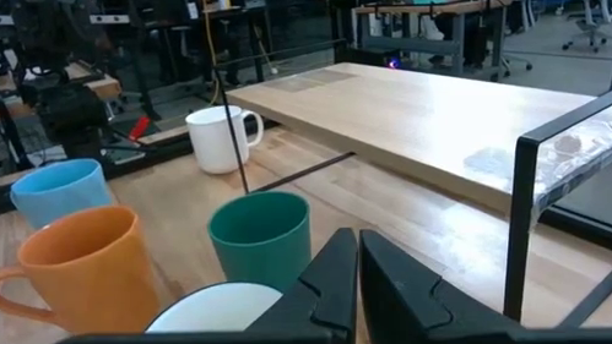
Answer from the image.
please estimate depth for the surface at (185, 34) 419.3 centimeters
what is distance between the surface at (374, 109) and the surface at (510, 241) 19.4 centimeters
Say the depth of the surface at (472, 37). 337.8 centimeters
Depth-wise, which is further back, the surface at (510, 241) or the surface at (272, 86)? The surface at (272, 86)
In terms of depth, which comes first from the camera: the surface at (605, 222) or the surface at (551, 295)? The surface at (551, 295)
Q: distance between the surface at (185, 34) and the surface at (472, 37)? 280.6 centimeters
What distance is the surface at (374, 109) from the camera at? 37.1 centimeters
